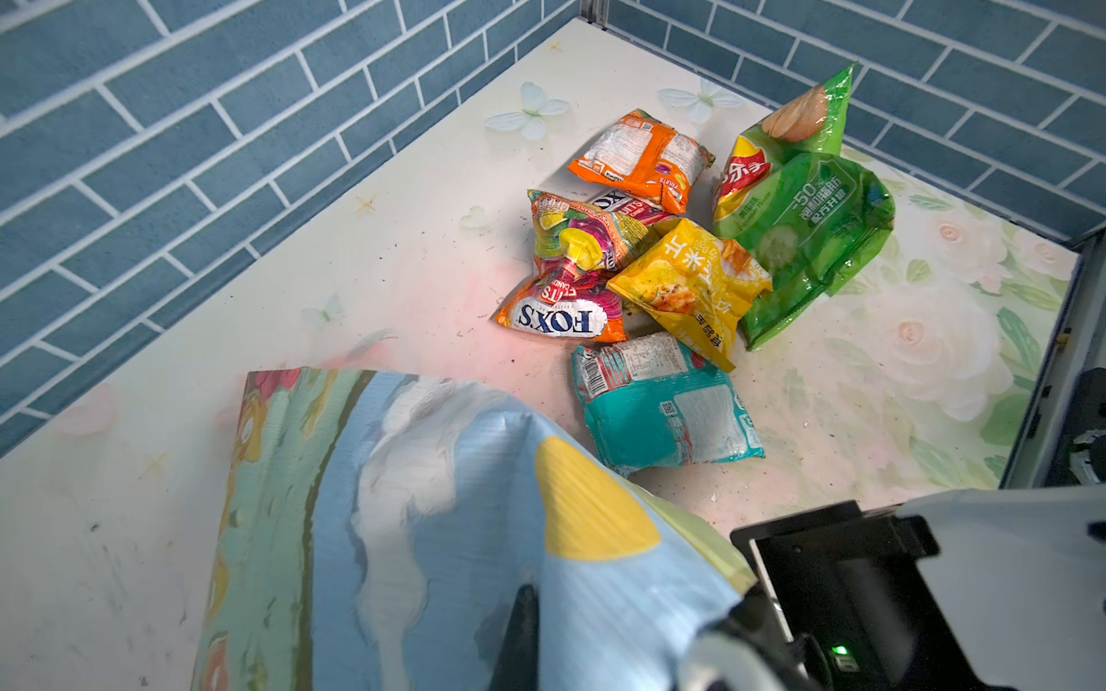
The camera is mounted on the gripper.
To be placed on the yellow packet near (688, 287), does the teal packet near (659, 412) have to go down or up in the frame?
Up.
Compared with 5.6 cm, is the teal packet near (659, 412) wider? Yes or no?
Yes.
Regarding the picture, is the multicolour fruit-print packet near (579, 239) down or up from the teal packet near (659, 412)?
Up.
To reach the teal packet near (659, 412) in this image, which way should the orange packet near (641, 159) go vertically?
Down.
